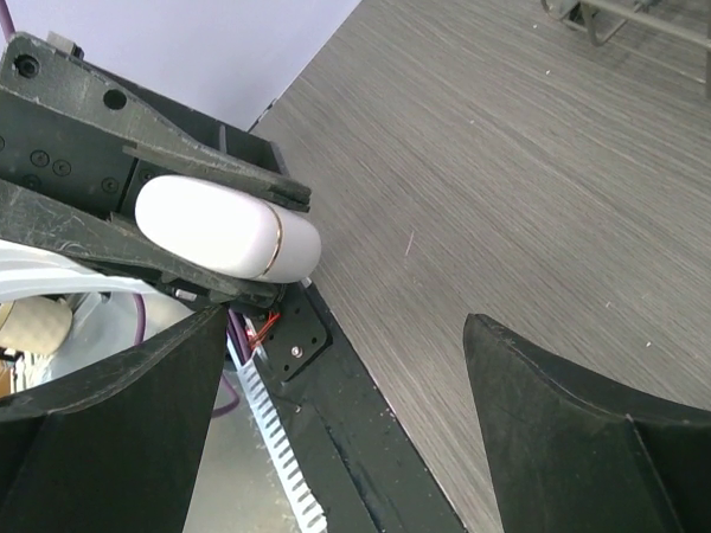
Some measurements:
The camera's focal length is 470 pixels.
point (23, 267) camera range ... 38.1 cm
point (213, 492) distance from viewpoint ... 45.4 cm
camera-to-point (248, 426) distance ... 45.6 cm
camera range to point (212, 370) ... 13.6 cm
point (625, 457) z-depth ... 6.3 cm
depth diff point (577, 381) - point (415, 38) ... -41.0 cm
